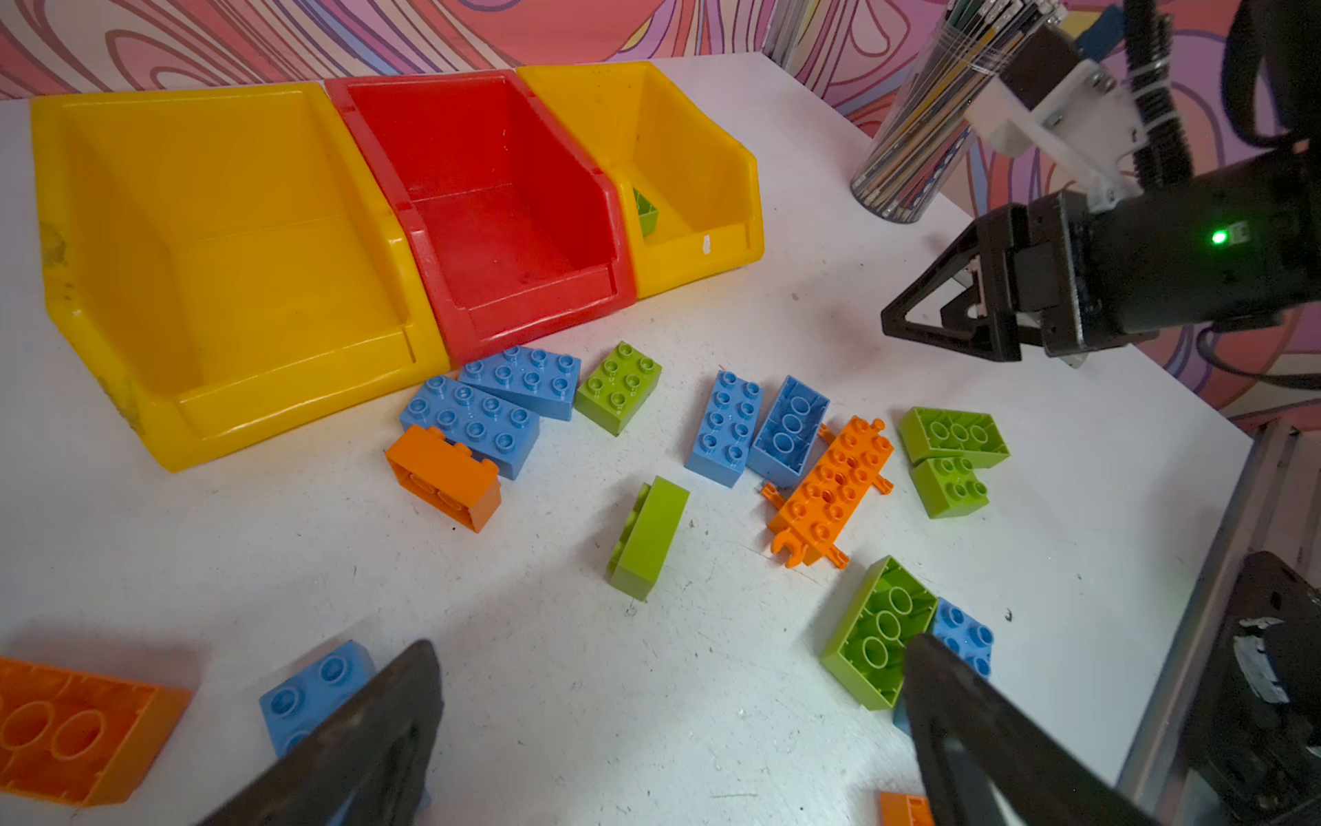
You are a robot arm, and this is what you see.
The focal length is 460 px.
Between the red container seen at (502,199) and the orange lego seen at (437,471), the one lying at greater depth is the red container.
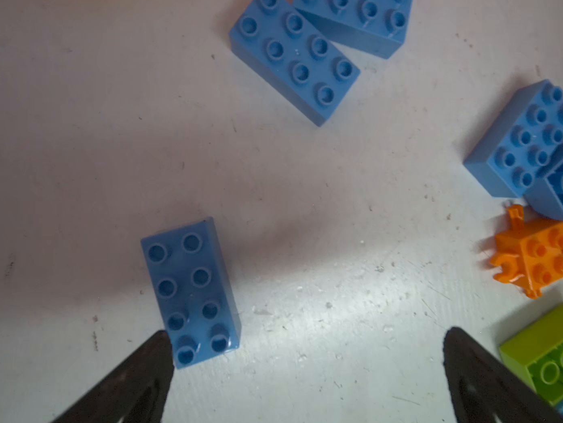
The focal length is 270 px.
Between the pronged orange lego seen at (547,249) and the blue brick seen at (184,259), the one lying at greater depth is the pronged orange lego.
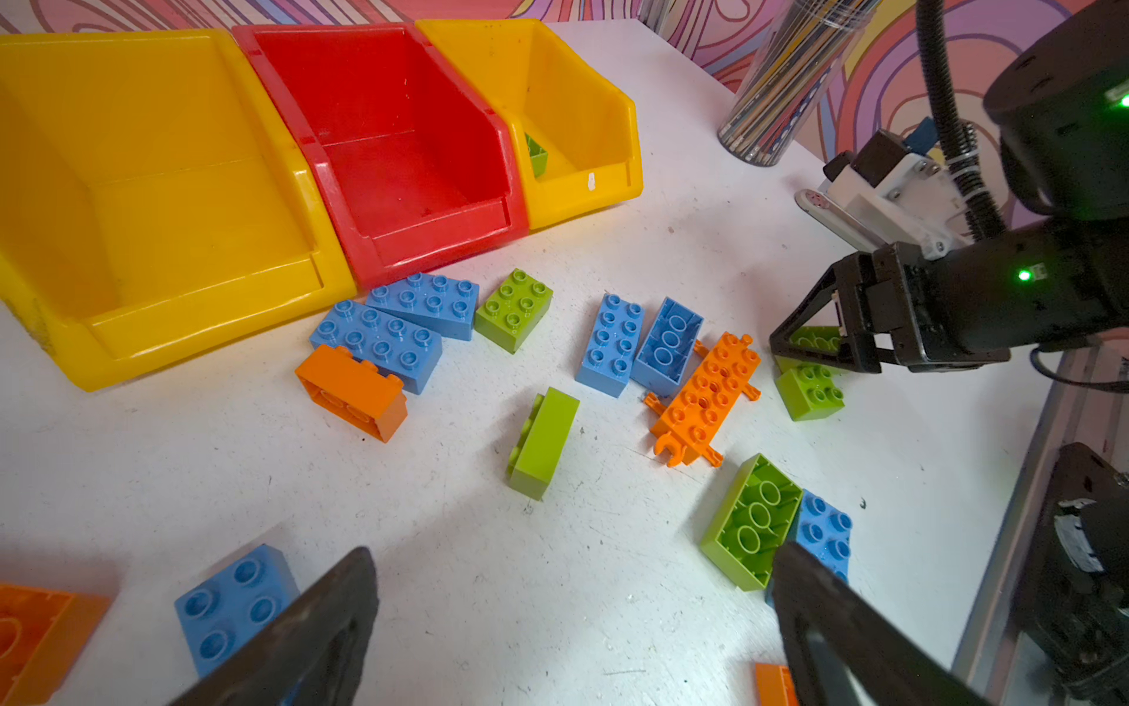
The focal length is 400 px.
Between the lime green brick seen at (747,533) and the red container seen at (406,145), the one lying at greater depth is the red container.
